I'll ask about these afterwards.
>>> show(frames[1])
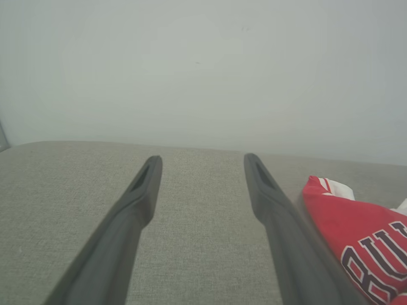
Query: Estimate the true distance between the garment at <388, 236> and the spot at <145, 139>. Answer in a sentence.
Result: The garment at <388, 236> and the spot at <145, 139> are 22.4 in apart.
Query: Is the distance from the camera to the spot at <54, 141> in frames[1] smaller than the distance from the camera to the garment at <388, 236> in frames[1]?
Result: No
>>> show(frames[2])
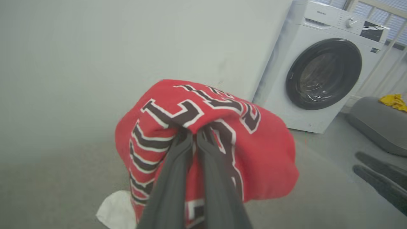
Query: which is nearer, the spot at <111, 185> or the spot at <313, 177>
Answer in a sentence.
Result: Between the spot at <111, 185> and the spot at <313, 177>, the lens is nearest to the spot at <111, 185>.
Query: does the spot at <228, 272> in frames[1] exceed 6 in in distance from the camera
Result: Yes
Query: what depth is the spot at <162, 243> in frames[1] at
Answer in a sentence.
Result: Seen from the camera, the spot at <162, 243> in frames[1] lies at a depth of 9.4 in.
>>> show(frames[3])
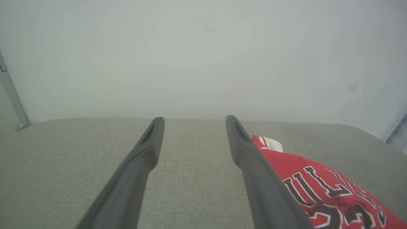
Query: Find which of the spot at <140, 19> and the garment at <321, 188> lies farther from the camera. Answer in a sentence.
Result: Between the spot at <140, 19> and the garment at <321, 188>, the greater distance from the camera belongs to the spot at <140, 19>.
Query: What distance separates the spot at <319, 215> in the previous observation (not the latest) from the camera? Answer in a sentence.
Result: In camera coordinates, the spot at <319, 215> in the previous observation (not the latest) has a depth of 11.8 in.
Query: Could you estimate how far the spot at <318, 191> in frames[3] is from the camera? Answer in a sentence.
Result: The distance from the camera to the spot at <318, 191> in frames[3] comes out to 7.3 in.
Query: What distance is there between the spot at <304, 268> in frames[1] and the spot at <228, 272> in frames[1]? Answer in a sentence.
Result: The distance from the spot at <304, 268> in frames[1] to the spot at <228, 272> in frames[1] is 7.3 in.
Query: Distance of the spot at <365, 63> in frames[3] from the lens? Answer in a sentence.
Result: The spot at <365, 63> in frames[3] sits 26.1 in from the camera.
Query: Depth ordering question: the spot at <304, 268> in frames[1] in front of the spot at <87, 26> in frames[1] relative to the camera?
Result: Yes
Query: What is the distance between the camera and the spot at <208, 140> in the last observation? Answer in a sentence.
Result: The picture puts the spot at <208, 140> in the last observation at a depth of 14.8 in.
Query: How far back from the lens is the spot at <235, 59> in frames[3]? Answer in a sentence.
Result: The range from the camera to the spot at <235, 59> in frames[3] is 22.6 in.
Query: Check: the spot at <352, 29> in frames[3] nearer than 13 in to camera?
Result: No
